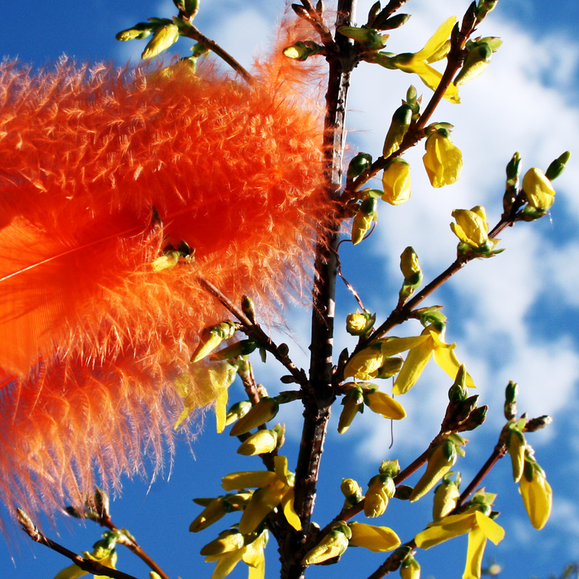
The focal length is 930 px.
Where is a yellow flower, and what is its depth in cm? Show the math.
Pixel: (474, 538)
Edge pixels: (423, 530), (498, 543)
Size in the image = sqrt((498 - 423)**2 + (543 - 530)**2) = 76 px
Real size ~ 1.7 cm
Distance = focal length * real size / size in the image = 930 * 1.7 / 76 = 20.8 cm
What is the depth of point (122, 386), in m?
0.220
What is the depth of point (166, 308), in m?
0.211
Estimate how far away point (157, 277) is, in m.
0.208
